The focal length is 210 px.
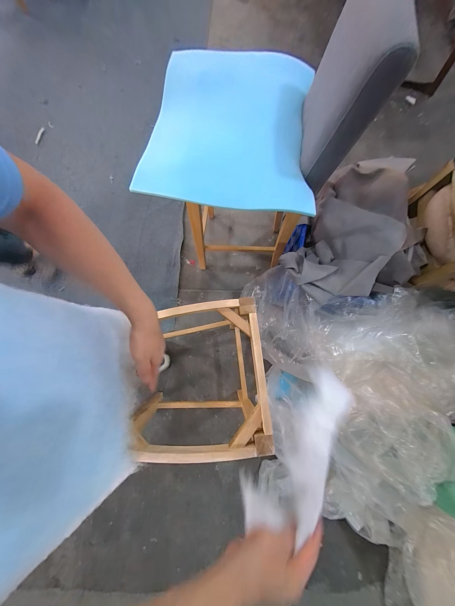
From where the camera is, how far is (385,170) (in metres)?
0.79

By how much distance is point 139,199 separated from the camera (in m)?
1.39

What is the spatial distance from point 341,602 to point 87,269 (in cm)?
167.4

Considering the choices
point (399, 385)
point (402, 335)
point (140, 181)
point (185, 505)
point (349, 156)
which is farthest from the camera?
point (349, 156)

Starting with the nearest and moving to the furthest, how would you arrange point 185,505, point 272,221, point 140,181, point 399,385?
point 140,181
point 399,385
point 185,505
point 272,221

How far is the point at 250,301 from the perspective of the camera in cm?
57.7

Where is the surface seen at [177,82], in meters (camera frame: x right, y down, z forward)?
(-0.168, -0.744, 0.708)

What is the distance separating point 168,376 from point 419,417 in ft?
3.51

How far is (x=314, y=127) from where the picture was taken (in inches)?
23.04

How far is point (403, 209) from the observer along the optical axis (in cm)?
79.7

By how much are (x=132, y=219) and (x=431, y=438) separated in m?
1.79

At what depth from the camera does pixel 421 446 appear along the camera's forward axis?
71.7cm

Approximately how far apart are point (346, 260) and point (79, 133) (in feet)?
6.64

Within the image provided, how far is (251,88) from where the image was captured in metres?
0.72

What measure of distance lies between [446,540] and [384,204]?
50.53 inches

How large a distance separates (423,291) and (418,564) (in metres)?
1.17

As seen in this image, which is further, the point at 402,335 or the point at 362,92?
the point at 402,335

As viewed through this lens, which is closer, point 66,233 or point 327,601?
point 66,233

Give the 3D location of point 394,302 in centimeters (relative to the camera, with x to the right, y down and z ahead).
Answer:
(65.4, -0.3, 82.1)

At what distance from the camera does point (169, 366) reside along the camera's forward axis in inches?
45.32

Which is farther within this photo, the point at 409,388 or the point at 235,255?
the point at 235,255

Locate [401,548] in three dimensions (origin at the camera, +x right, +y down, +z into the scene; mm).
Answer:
(787, 1112, 949)

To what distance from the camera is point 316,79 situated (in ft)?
2.05
